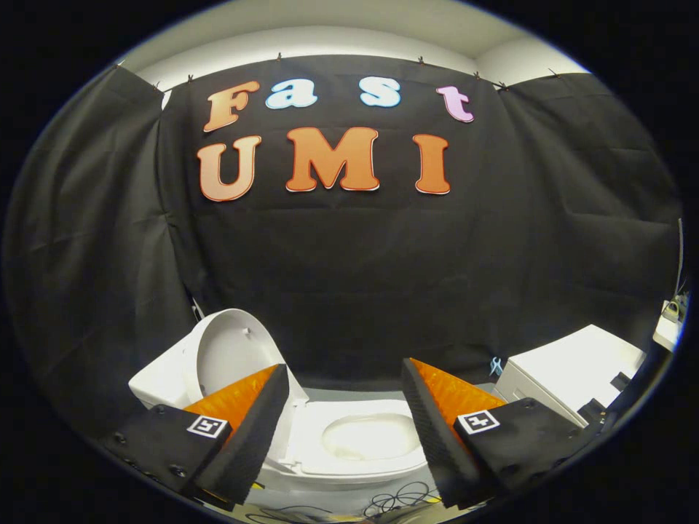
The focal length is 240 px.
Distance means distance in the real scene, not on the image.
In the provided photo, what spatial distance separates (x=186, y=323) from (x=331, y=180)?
1.095 metres

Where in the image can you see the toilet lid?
[228,354]

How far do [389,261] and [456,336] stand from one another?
0.683 meters

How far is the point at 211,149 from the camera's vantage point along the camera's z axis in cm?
88.4

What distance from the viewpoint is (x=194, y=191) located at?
37.25 inches

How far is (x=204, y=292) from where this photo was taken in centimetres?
110.7

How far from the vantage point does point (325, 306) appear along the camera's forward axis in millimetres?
1125

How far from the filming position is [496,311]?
3.716 feet

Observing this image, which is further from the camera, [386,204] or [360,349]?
[360,349]

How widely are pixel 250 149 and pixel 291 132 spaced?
0.213 m

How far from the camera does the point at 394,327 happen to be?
3.861 ft

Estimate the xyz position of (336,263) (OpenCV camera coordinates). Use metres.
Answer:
(-0.060, 0.005, 1.049)

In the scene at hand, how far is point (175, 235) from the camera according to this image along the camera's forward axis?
96.5 centimetres

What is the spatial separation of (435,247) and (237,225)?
3.072ft

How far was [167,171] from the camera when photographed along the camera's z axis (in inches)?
34.12

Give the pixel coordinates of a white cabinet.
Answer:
[572, 367]

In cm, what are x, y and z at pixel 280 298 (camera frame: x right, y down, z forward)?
(-34.0, 20.3, 111.3)

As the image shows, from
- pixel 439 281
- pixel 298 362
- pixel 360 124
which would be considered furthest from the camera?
pixel 298 362

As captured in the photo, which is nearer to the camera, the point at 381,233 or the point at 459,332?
the point at 381,233
